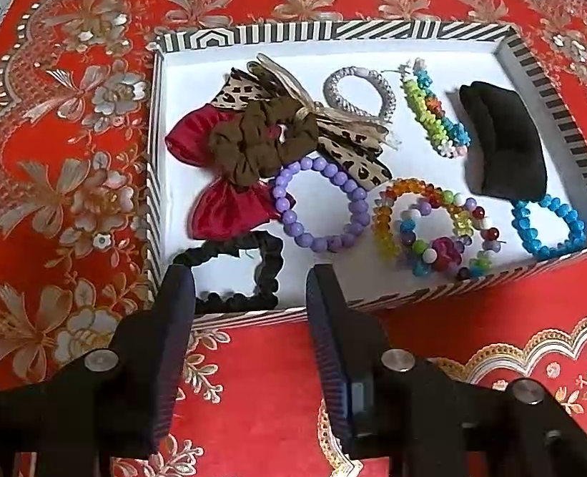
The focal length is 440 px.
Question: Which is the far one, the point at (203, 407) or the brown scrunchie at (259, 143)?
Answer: The brown scrunchie at (259, 143).

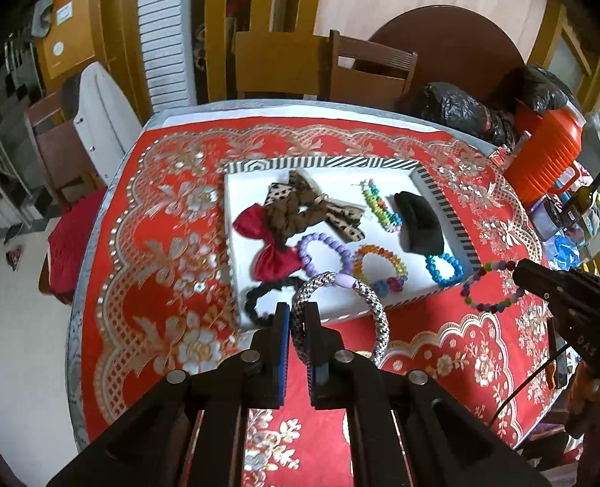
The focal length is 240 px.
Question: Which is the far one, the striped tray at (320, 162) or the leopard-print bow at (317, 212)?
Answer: The striped tray.

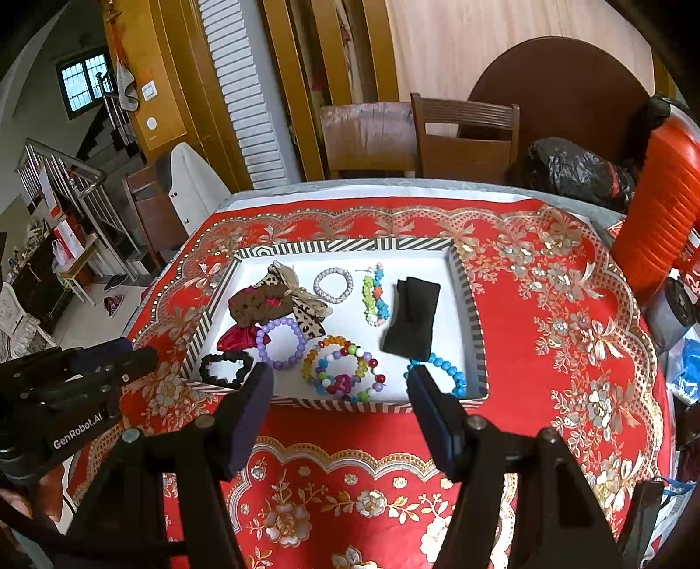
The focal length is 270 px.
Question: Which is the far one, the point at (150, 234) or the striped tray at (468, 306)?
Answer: The point at (150, 234).

